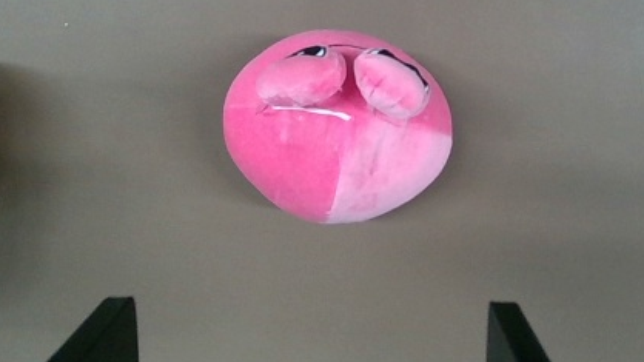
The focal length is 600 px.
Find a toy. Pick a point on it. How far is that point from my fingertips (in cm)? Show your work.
Where the fingertips would meet: at (318, 316), depth ≈ 16.4 cm
Toy: at (335, 120), depth ≈ 42.2 cm
Ahead = object depth - fingertip depth = 42.2 - 16.4 = 25.8 cm
Right of the fingertips ≈ -0.6 cm
Down from the fingertips ≈ -4.5 cm
Total distance = sqrt(ahead^2 + right^2 + down^2) = sqrt(25.8^2 + (-0.6)^2 + (-4.5)^2) = 26.2 cm
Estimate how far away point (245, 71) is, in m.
0.496
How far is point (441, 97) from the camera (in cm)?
49.1
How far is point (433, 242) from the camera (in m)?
0.580
